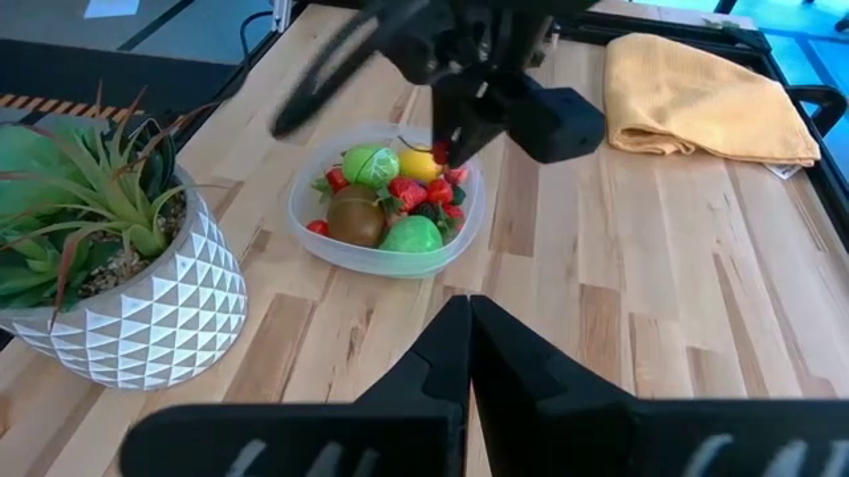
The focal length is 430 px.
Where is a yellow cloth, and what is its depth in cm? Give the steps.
Position in the image: (687, 101)
Edge pixels: (605, 90), (791, 105)
Apparent span = √((791 - 605)² + (105 - 90)²) = 187 px
True span ≈ 22.7 cm
Distance = focal length × true span / apparent span = 430 × 22.7 / 187 = 52.2 cm
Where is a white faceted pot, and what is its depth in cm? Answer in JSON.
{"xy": [146, 333], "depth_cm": 25.6}
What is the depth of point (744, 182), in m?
0.493
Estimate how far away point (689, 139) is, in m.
0.497
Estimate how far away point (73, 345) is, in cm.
24.0
